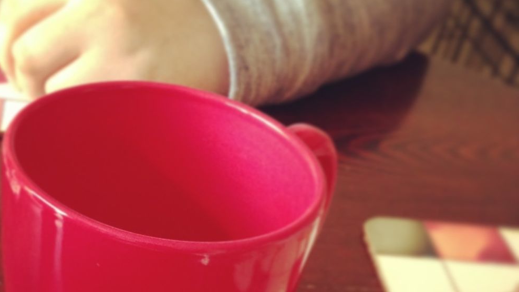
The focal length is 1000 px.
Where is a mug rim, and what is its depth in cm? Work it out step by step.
Pixel: (154, 239)
Opposite edges: (4, 145), (321, 193)
Apparent size = √((321 − 4)² + (193 − 145)²) = 321 px
Real size ≈ 8.2 cm
Distance from the camera = focal length × real size ÷ apparent size = 1000 × 8.2 ÷ 321 = 25.5 cm
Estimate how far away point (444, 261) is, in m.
0.40
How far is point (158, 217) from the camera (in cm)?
32.0
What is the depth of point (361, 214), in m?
0.41
